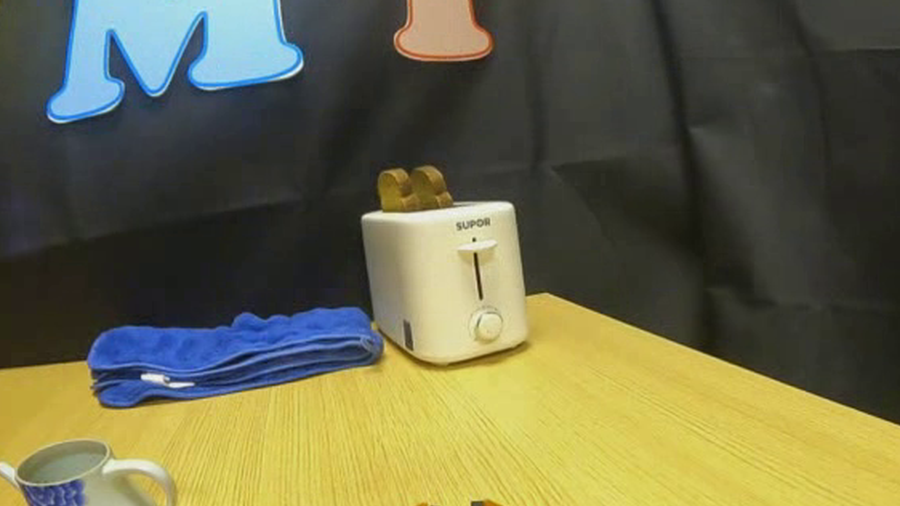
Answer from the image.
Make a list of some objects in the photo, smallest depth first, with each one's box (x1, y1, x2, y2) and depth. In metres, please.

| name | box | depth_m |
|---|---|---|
| blue towel | [88, 307, 381, 407] | 0.466 |
| white toaster | [360, 200, 528, 363] | 0.480 |

